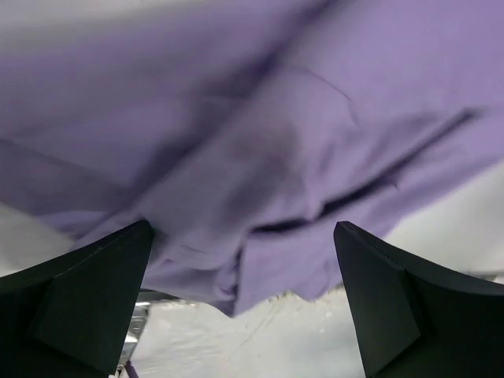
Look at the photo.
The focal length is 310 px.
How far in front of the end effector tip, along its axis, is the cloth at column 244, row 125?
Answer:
3.4 centimeters
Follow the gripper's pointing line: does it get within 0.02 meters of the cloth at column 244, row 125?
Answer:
no
